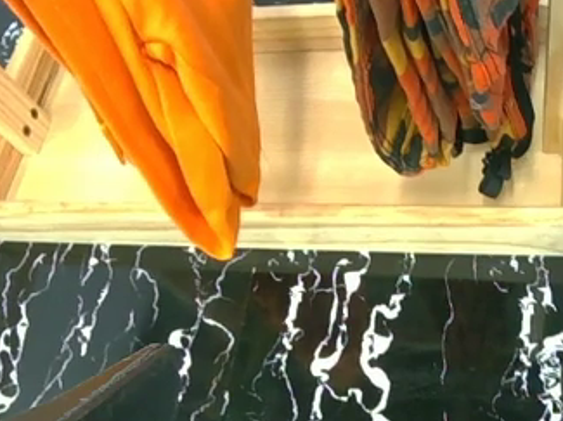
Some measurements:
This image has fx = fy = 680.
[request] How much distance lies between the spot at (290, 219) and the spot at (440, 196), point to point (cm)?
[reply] 13.0 centimetres
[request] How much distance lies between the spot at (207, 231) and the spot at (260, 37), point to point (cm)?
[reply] 30.2 centimetres
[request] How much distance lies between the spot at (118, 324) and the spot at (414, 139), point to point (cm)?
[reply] 31.0 centimetres
